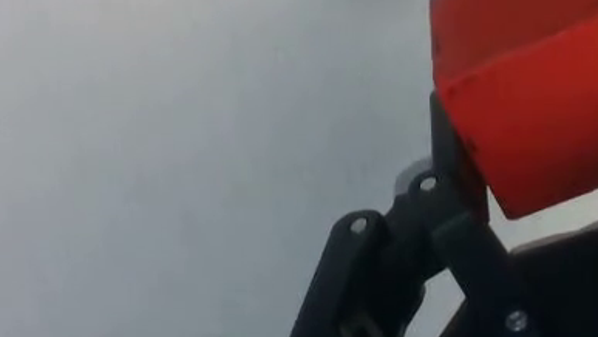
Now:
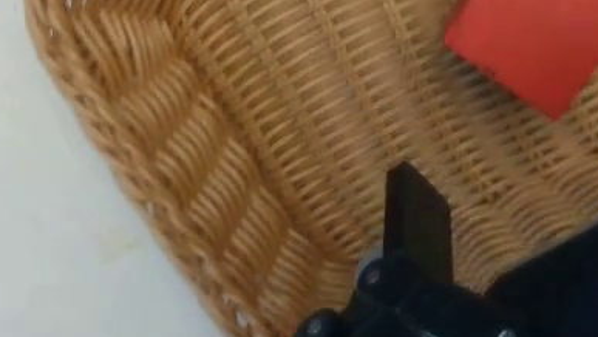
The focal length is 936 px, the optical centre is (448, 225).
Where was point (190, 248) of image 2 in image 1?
out of view
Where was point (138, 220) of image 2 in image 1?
out of view
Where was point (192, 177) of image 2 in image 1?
out of view
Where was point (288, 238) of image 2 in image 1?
out of view
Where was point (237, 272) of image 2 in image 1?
out of view
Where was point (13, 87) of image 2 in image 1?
out of view
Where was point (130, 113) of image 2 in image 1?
out of view
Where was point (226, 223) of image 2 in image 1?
out of view
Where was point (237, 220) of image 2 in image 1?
out of view
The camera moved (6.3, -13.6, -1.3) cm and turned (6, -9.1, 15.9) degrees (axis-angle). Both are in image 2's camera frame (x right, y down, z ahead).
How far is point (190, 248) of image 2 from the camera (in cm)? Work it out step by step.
Same point in image 1: out of view, so can't triangulate
Estimated depth: about 33.5 cm
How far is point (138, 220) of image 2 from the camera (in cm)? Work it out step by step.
Same point in image 1: out of view, so can't triangulate
Estimated depth: about 40.2 cm
